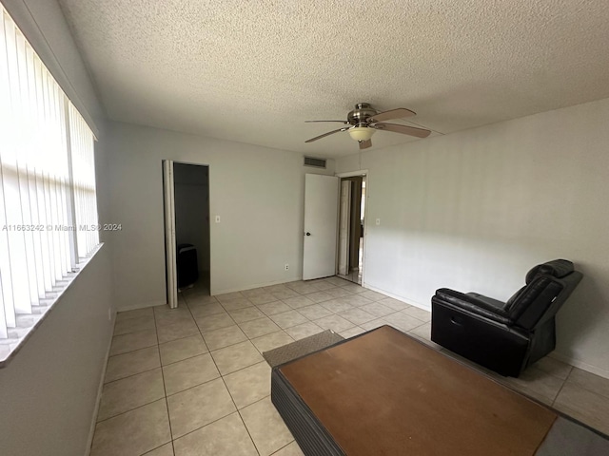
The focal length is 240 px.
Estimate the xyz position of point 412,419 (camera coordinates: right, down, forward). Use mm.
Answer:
(592, 1050, 1314)

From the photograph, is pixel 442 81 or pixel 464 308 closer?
pixel 442 81

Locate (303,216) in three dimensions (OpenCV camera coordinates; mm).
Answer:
(-28, -231, 4652)

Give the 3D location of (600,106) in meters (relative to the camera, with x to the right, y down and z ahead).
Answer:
(2.60, -1.07, 2.11)

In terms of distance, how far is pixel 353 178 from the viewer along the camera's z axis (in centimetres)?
511

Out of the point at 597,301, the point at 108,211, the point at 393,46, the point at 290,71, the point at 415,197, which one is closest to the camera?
the point at 393,46

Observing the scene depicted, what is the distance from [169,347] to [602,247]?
414 centimetres

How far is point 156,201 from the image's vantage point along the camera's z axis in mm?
3271

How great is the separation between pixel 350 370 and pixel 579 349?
234cm

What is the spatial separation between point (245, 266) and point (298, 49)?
128 inches

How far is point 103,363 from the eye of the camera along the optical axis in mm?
1998

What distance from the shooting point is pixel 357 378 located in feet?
5.27

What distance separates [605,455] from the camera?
3.66 feet

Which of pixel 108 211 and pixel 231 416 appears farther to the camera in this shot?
pixel 108 211

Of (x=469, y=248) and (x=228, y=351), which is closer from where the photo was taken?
(x=228, y=351)

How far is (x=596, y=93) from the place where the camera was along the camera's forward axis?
78.9 inches

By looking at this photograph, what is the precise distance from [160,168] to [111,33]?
6.67ft

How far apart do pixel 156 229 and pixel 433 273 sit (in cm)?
391

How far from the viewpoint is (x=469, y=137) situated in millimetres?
2971

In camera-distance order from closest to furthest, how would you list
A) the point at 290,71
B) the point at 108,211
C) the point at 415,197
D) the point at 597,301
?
1. the point at 290,71
2. the point at 597,301
3. the point at 108,211
4. the point at 415,197

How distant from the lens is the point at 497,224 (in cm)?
277

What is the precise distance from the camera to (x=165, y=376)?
6.60 feet

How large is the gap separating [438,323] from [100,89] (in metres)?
3.86
